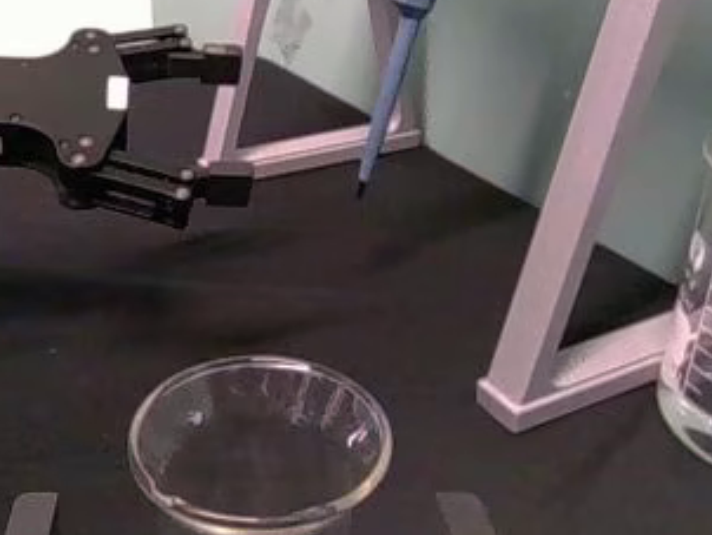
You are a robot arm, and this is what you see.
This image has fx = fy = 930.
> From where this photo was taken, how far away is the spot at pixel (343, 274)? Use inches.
19.9 inches.
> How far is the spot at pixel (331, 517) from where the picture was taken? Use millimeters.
146 millimeters.
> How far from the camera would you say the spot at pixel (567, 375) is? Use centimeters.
41.4 centimeters.
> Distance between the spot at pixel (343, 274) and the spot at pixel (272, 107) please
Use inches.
10.9 inches.
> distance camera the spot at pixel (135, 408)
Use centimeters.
39.2 centimeters.
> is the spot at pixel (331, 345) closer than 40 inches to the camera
Yep.
